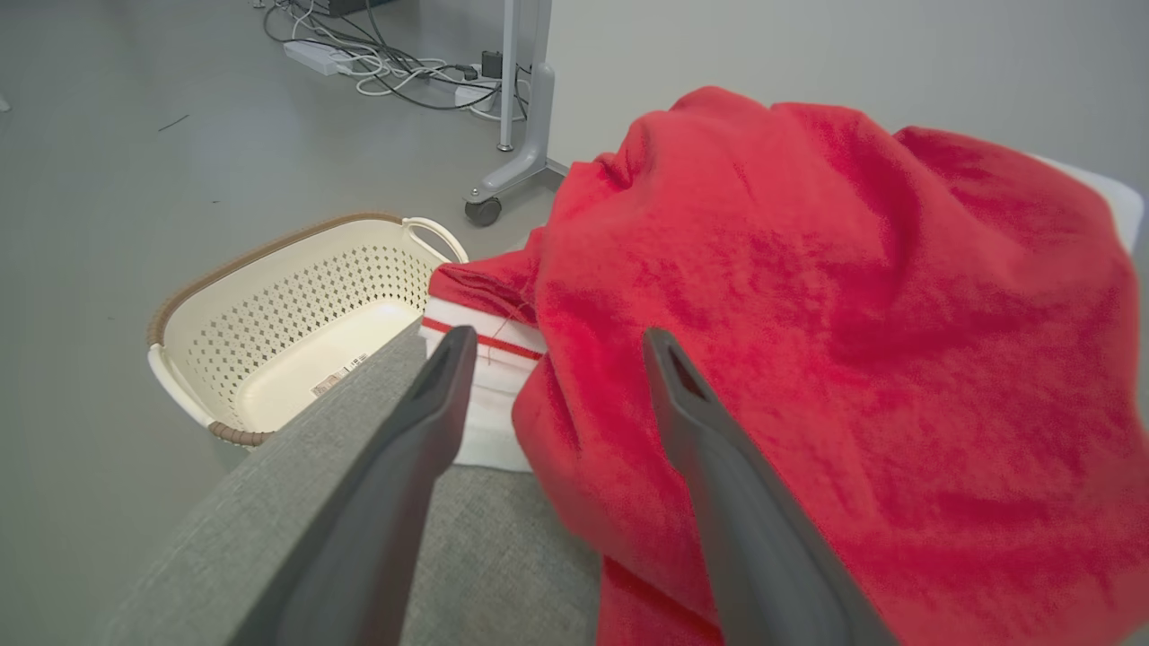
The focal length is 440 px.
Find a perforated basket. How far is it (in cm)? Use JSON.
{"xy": [297, 331], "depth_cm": 56.1}
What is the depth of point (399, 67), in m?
1.21
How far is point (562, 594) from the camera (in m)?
0.14
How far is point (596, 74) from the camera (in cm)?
71.7
